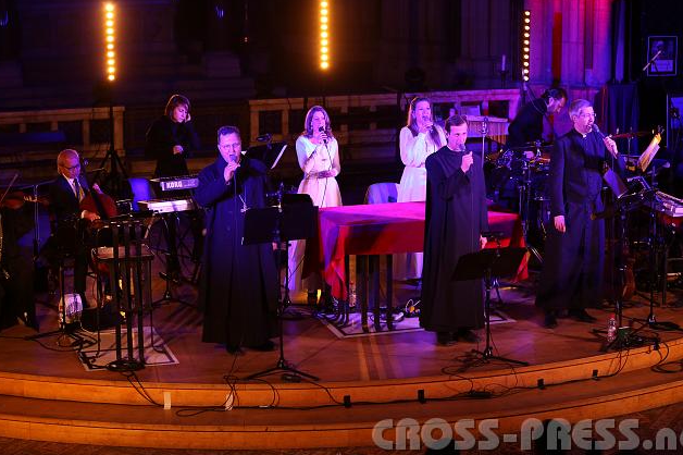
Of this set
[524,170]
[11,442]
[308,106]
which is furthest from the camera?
[308,106]

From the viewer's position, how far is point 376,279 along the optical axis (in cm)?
1023

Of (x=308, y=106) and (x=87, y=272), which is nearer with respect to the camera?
(x=87, y=272)

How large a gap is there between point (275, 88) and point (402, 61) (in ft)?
11.6

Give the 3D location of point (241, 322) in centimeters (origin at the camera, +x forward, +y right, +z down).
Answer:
(942, -78, 74)

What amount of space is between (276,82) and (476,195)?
45.2 ft

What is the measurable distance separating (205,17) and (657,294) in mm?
12985

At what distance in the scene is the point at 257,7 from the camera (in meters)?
24.0

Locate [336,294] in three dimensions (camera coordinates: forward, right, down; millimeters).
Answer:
(10090, -41, 558)

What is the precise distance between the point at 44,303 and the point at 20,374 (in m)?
2.26

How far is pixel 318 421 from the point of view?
8454 millimetres

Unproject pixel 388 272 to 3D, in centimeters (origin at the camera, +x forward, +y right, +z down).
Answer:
(1035, 40, 39)

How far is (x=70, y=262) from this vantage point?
39.7 feet

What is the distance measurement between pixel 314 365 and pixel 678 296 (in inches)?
151

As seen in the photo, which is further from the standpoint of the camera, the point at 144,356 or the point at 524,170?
the point at 524,170

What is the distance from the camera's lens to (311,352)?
9.59 metres

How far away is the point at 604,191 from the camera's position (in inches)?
444

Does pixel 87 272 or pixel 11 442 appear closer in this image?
pixel 11 442

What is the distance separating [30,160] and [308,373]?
8164 mm

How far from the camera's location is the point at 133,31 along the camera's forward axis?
21.3 metres

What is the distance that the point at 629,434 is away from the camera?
337 inches

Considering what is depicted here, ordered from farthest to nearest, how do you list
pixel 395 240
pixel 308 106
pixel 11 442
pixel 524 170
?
pixel 308 106
pixel 524 170
pixel 395 240
pixel 11 442

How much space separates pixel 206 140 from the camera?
17873mm
